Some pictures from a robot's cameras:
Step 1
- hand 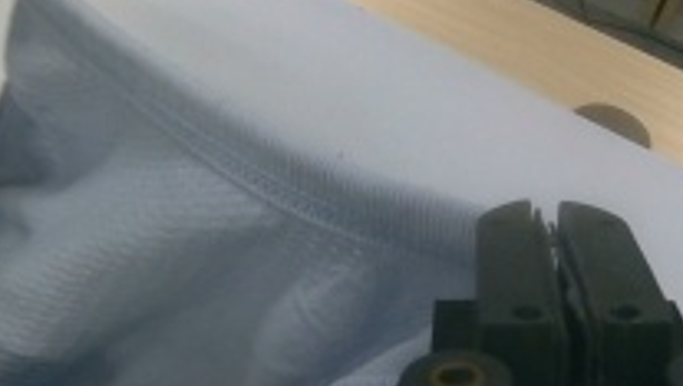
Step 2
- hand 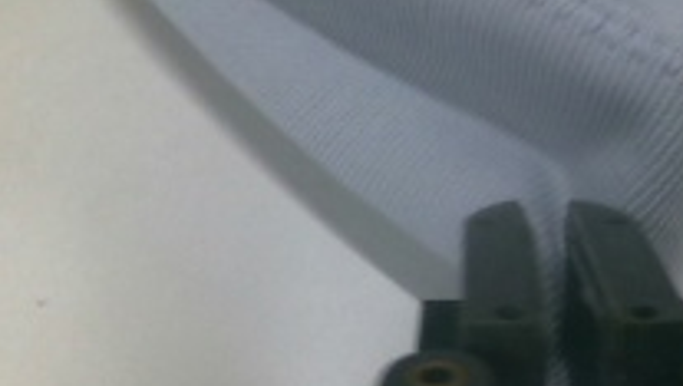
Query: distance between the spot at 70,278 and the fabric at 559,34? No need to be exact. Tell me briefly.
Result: Looks like 111 mm.
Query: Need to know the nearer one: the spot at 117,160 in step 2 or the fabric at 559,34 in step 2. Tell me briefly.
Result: The fabric at 559,34 in step 2, I think.
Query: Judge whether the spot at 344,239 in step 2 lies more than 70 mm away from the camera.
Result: Yes
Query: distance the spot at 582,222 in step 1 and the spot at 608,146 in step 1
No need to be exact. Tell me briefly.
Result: 274 mm or so.
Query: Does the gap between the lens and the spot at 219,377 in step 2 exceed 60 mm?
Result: Yes
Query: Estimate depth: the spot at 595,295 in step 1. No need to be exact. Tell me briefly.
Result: Around 78 mm.
